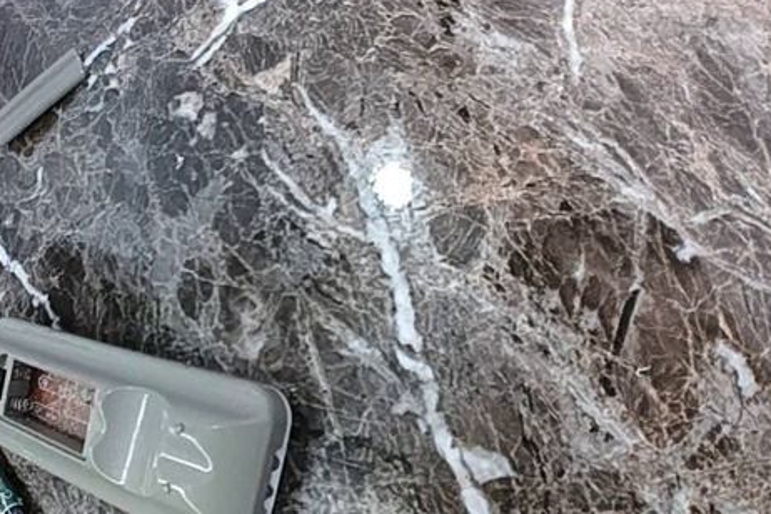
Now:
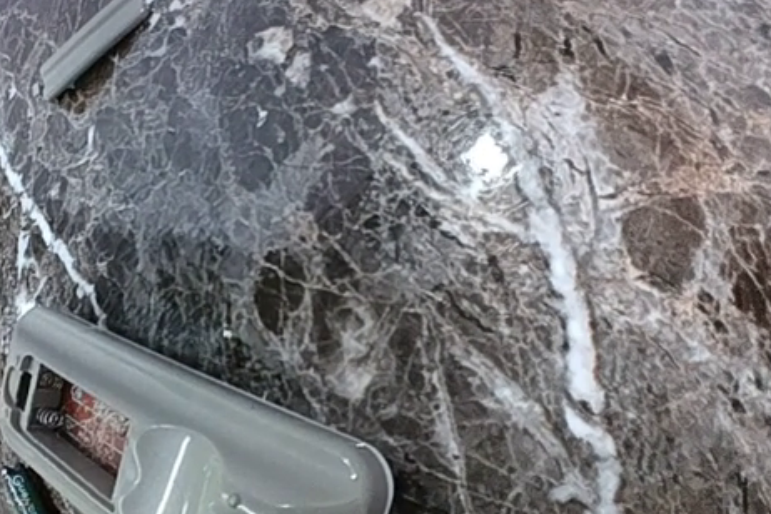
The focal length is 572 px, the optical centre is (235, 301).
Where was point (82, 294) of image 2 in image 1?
[37, 303]
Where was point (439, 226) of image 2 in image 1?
[306, 235]
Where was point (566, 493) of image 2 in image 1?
[402, 408]
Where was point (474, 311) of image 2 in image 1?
[331, 291]
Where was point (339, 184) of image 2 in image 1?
[237, 210]
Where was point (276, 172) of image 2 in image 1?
[190, 202]
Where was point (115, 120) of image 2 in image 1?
[61, 163]
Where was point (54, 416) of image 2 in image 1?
[25, 402]
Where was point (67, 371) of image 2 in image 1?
[39, 361]
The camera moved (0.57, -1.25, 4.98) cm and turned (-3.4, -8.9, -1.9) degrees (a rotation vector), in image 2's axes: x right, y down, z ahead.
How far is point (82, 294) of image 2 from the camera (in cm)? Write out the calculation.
Match in image 1: (37, 303)
Lens distortion: too large to triangulate
Estimated depth ≈ 18.6 cm
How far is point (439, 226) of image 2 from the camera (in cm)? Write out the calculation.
Match in image 1: (306, 235)
Lens distortion: too large to triangulate
Estimated depth ≈ 11.0 cm
